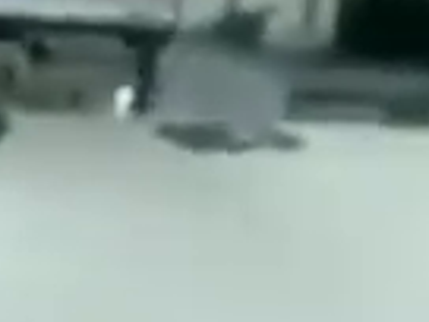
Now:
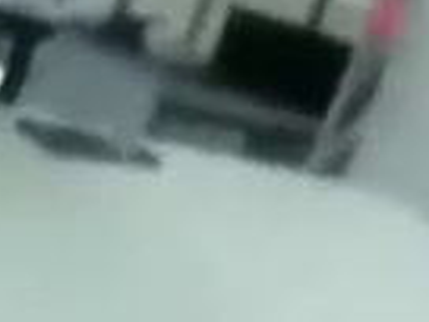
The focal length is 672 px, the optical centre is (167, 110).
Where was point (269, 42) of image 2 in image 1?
[385, 11]
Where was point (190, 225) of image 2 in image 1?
[334, 196]
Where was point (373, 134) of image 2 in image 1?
out of view
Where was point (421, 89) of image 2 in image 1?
out of view
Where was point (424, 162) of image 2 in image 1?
out of view
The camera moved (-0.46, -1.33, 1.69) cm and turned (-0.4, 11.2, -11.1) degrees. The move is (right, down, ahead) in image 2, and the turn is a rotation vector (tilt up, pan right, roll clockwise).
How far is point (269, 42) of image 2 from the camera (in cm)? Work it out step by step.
Same point in image 1: (385, 11)
Lens distortion: too large to triangulate
Estimated depth ≈ 362.9 cm
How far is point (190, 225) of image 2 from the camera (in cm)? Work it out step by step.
Same point in image 1: (334, 196)
Lens distortion: too large to triangulate
Estimated depth ≈ 60.9 cm
